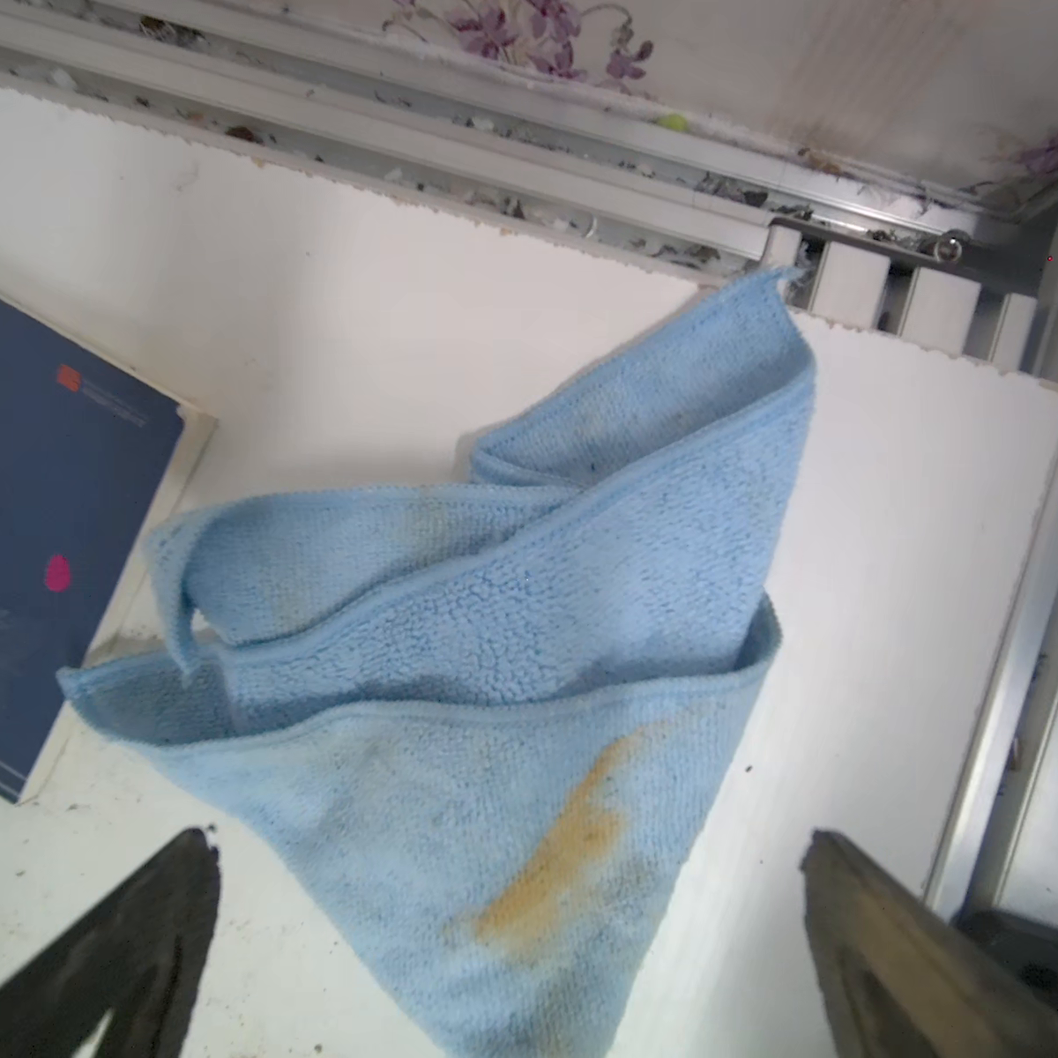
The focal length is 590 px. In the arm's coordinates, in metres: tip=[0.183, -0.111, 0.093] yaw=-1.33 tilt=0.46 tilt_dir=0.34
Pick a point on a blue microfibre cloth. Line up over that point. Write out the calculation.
Blue microfibre cloth: at (460, 699)
Where the gripper would land: (508, 735)
Offset right in the image ≈ -0.013 m
Offset up in the image ≈ 0.008 m
Image right, in the arm's axes = (cos(yaw), sin(yaw)) = (cos(-1.33), sin(-1.33)) = (0.238, -0.971)
Image up, in the arm's axes = (-sin(yaw), cos(yaw)) = (0.971, 0.238)
Move = offset right × image right + offset up × image up = -0.013 × (0.238, -0.971) + 0.008 × (0.971, 0.238) = (0.005, 0.015) m
Target = tip + move = (0.183, -0.111) + (0.005, 0.015) = (0.188, -0.096) m
Length of the move = √(0.005² + 0.015²) = 0.016 m
Lined up before the move (within 0.02 m)? 0.016 < 0.02, so yes
